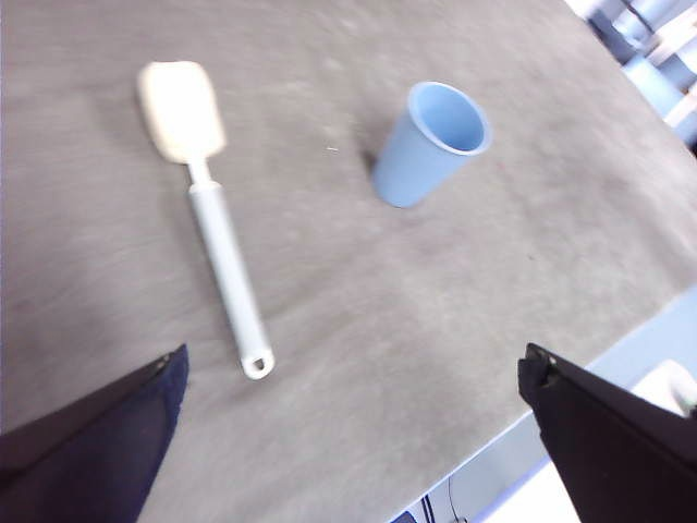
(1) With x counting up from the image's left edge, would assigning the handle's x to the cup by mistake give an x that is too large or too small?
Solution: Too small
(2) Someone behind the camera has a finger on the handle. Should I tell them to slide it left or right to reach the cup?
Solution: Right
